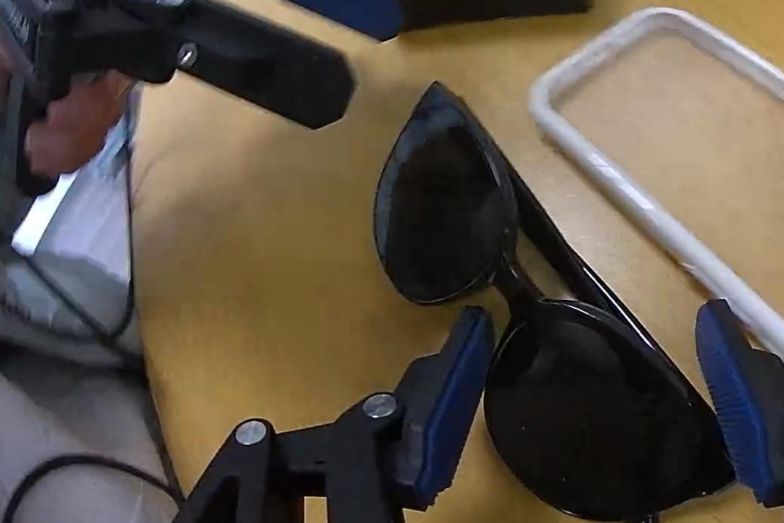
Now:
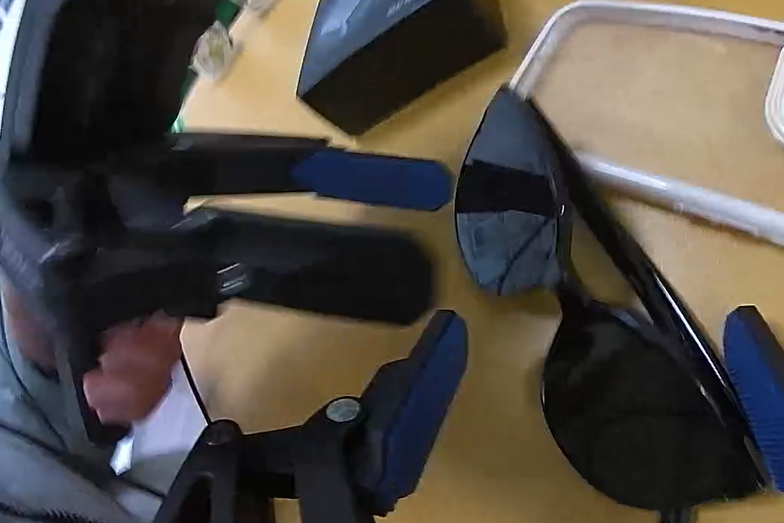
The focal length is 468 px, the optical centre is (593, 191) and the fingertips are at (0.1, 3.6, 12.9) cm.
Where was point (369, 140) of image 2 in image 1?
[413, 41]
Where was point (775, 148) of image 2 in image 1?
out of view
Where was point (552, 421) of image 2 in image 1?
[494, 429]
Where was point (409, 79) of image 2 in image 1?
out of view
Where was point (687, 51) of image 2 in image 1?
[759, 113]
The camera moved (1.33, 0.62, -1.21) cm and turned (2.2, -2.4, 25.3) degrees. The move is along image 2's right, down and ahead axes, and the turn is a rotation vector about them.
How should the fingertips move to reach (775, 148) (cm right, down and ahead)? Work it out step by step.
Same point in image 1: out of view, so can't triangulate
Estimated depth ~ 13.5 cm
Right of the camera ~ 5.6 cm
Down from the camera ~ -1.3 cm
Offset = (right, down, depth) - fingertips = (5.6, -1.3, 13.5) - (0.1, 3.6, 12.9) = (5.5, -4.9, 0.6) cm
Would closing now pinch that exact spot? no
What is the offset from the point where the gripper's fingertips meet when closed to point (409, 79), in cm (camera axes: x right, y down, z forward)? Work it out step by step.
Same point in image 1: out of view, so can't triangulate
Estimated depth ~ 19.9 cm
Right of the camera ~ -8.5 cm
Down from the camera ~ -5.1 cm
Offset = (right, down, depth) - fingertips = (-8.5, -5.1, 19.9) - (0.1, 3.6, 12.9) = (-8.6, -8.7, 7.0) cm
Would closing now pinch that exact spot? no
